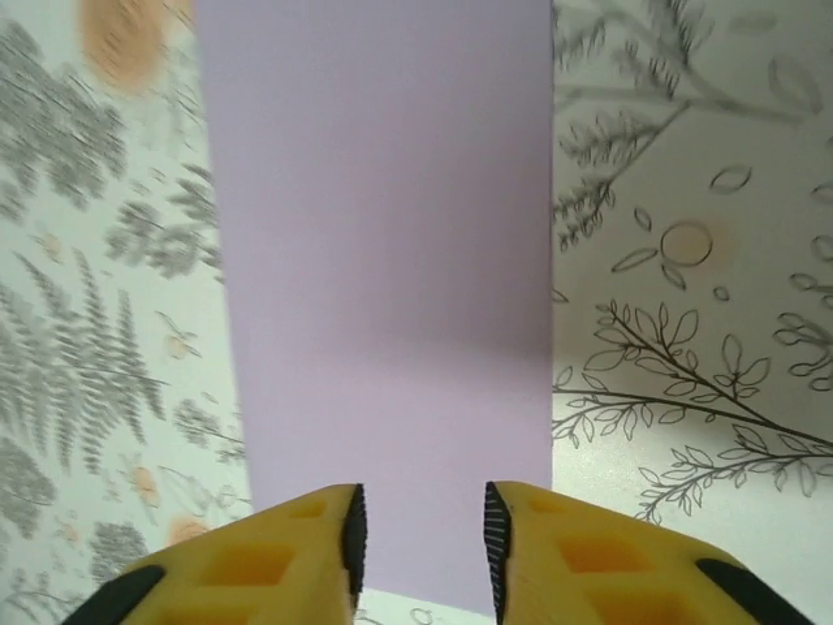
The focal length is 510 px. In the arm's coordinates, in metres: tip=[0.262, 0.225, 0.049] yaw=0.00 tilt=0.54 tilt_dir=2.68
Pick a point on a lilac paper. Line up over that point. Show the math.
Lilac paper: pixel (380, 126)
Going straight down, the gripper lands at: (497, 425)
Error right in the picture ≈ -0.030 m
Error up in the picture ≈ 0.073 m
Picture right, in the arm's axes = (cos(yaw), sin(yaw)) = (cos(0.00), sin(0.00)) = (1.000, 0.000)
Picture up, in the arm's axes = (-sin(yaw), cos(yaw)) = (0.000, 1.000)
Move = error right × picture right + error up × picture up = -0.030 × (1.000, 0.000) + 0.073 × (0.000, 1.000) = (-0.030, 0.073) m
New position = tip + move = (0.262, 0.225) + (-0.030, 0.073) = (0.232, 0.298) m
Distance to move = √((-0.030)² + 0.073²) = 0.079 m
Lined up to begin with (within 0.02 m)? 0.079 ≥ 0.02, so no
